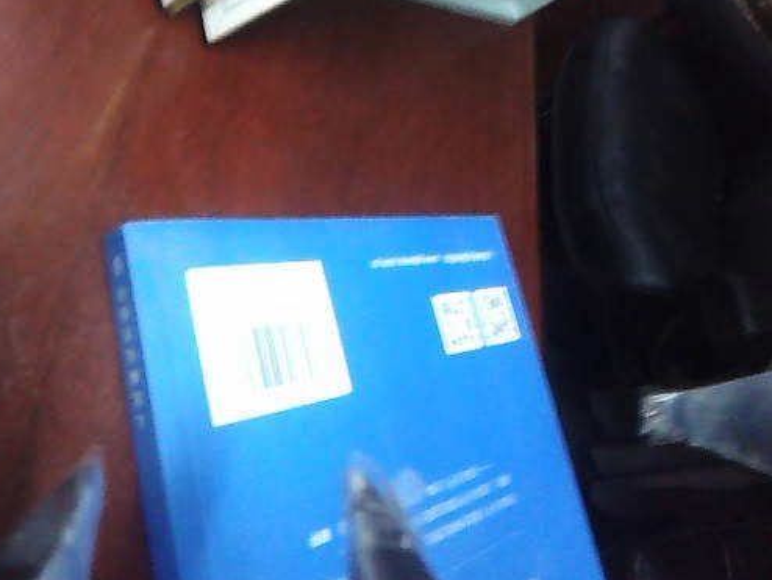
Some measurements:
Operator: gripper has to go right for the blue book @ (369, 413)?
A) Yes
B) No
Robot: A)
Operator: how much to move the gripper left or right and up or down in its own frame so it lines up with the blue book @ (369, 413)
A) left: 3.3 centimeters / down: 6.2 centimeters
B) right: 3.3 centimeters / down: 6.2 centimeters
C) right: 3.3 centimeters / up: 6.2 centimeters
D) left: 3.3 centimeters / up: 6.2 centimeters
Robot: B)
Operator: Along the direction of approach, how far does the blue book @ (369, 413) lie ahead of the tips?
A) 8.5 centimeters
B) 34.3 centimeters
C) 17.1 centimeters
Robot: A)
